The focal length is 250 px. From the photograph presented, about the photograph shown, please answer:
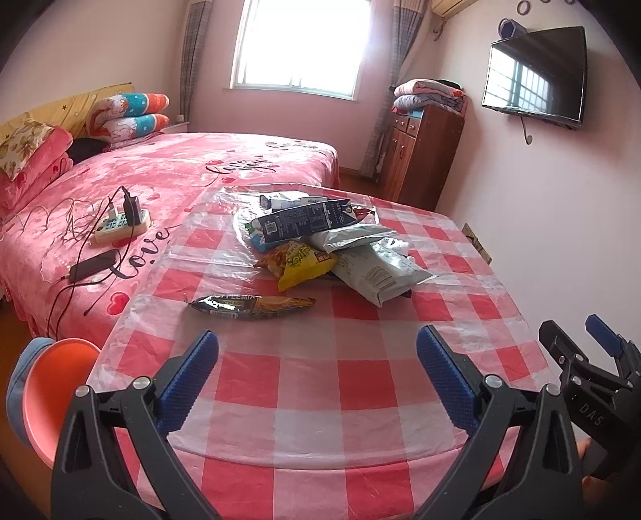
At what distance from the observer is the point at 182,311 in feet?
0.81

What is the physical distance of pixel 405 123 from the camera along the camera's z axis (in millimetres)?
1637

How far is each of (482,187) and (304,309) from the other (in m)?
1.27

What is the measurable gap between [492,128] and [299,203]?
1.26 metres

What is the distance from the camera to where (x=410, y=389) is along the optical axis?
0.699 feet

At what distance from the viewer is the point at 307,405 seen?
192 millimetres

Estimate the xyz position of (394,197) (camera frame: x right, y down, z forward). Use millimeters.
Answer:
(586, -481, 1751)

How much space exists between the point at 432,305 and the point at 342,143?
2.54m

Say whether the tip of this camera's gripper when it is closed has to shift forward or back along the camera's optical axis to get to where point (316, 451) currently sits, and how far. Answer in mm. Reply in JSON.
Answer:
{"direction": "forward", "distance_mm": 26}

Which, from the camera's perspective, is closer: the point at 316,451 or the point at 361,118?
the point at 316,451

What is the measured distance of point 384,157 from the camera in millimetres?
2299

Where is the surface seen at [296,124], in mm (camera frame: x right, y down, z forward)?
(-225, -1503, 2387)

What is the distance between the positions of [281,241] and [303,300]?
80 millimetres

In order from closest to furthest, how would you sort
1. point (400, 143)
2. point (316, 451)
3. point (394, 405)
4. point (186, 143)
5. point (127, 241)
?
point (316, 451), point (394, 405), point (127, 241), point (186, 143), point (400, 143)

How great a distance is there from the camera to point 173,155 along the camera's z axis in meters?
1.05

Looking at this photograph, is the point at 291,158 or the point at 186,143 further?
the point at 186,143

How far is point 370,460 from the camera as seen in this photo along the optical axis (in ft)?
0.50

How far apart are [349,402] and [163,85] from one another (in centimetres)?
327.3

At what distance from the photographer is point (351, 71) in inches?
79.70

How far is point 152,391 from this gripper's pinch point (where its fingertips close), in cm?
9.0

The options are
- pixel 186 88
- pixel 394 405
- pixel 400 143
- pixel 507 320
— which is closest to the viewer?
pixel 394 405

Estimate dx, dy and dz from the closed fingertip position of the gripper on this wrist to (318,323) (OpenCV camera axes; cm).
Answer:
(0.2, 3.5, 13.9)

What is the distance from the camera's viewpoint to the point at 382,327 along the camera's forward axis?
0.906ft

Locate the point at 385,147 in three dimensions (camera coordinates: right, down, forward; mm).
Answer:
(710, -1183, 2276)

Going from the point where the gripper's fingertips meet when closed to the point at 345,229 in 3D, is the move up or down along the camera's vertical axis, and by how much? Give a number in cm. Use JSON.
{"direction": "up", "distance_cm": 7.3}

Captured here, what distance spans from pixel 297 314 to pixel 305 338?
0.04 metres

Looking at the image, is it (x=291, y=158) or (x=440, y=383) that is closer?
(x=440, y=383)
